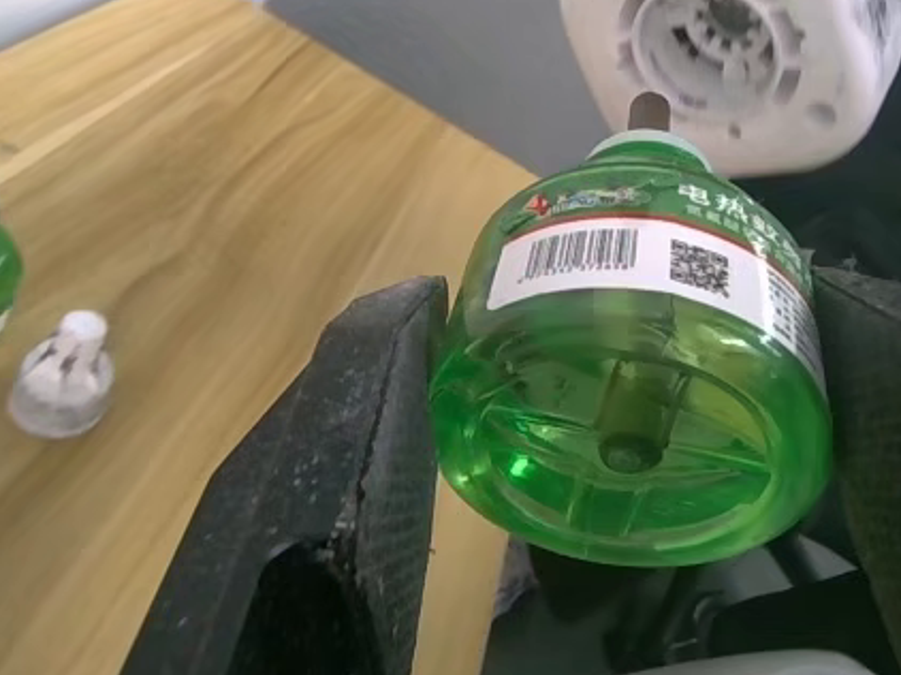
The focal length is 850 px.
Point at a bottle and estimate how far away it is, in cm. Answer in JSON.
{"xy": [628, 377], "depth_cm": 8.1}
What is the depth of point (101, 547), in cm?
27.3
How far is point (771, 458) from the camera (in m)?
0.086
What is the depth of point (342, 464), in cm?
6.5
